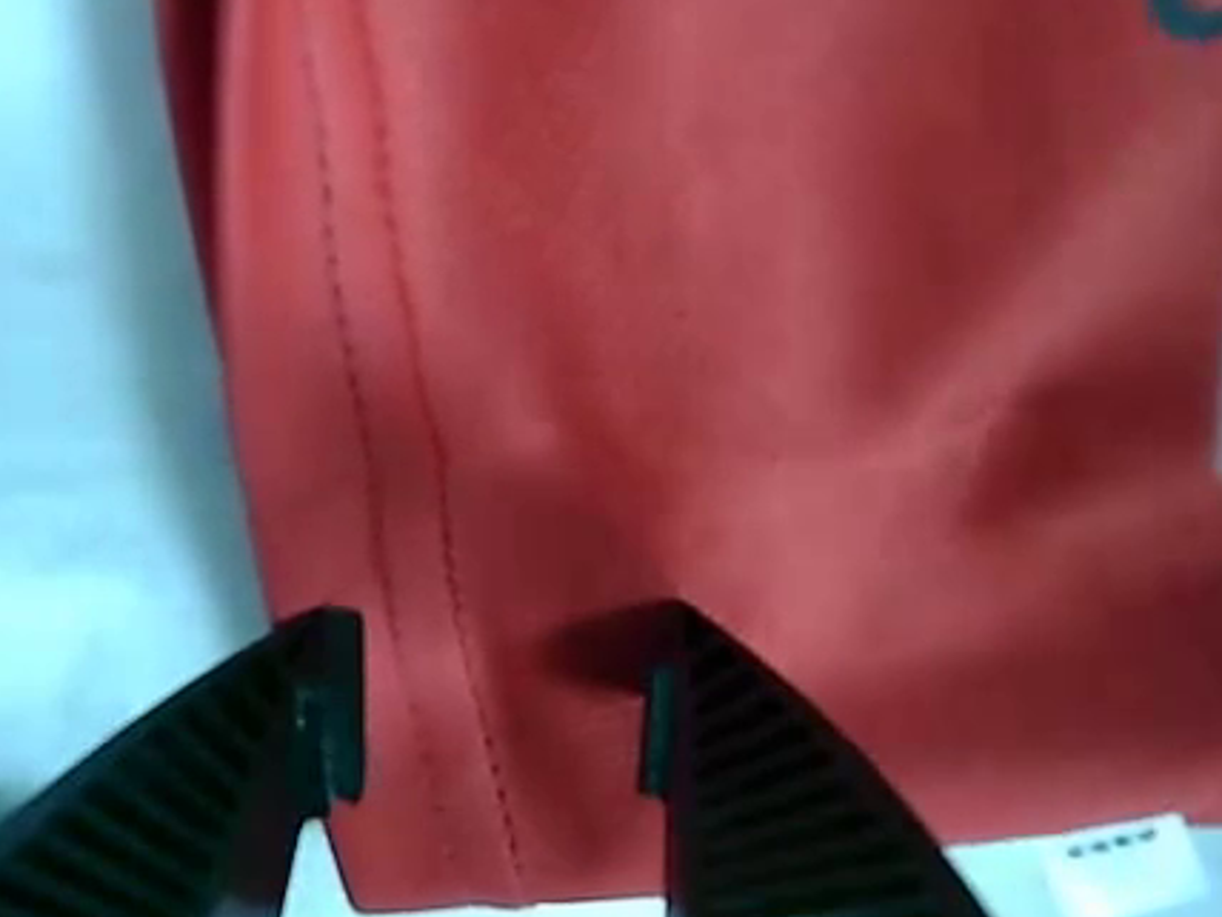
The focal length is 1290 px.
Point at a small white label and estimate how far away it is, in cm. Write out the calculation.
Position in the image: (1120, 867)
Edges: (1055, 894), (1193, 848)
Apparent size = √((1193 - 1055)² + (894 - 848)²) = 145 px
Physical size ≈ 1.7 cm
Distance from the camera = focal length · physical size / apparent size = 1290 · 1.7 / 145 = 15.1 cm
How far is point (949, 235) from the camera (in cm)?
12.0
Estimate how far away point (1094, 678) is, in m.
0.139
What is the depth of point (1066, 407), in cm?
12.9
